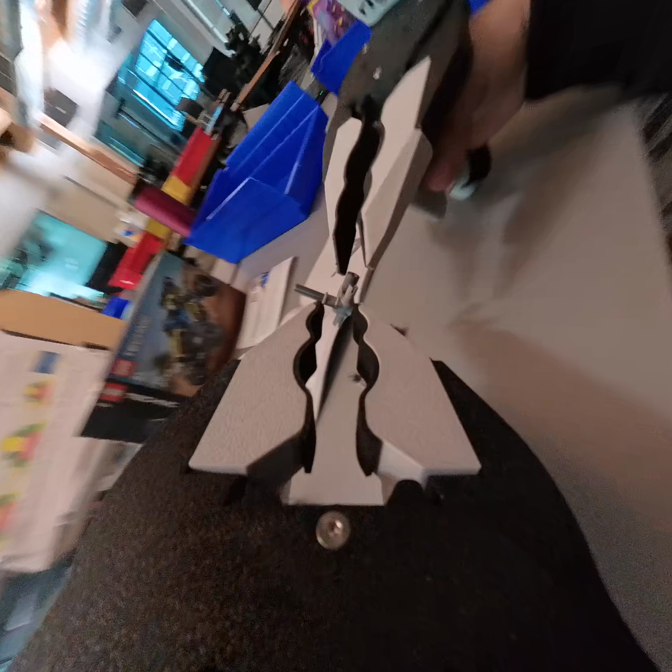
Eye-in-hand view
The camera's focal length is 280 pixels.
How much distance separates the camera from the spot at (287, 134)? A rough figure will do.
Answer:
53cm
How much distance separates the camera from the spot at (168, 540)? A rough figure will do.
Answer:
5cm
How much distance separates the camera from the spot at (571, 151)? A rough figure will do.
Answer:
19cm
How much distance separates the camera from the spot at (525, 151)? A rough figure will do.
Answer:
22cm
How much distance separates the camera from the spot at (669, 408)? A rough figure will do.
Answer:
12cm
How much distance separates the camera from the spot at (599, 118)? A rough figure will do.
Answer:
19cm
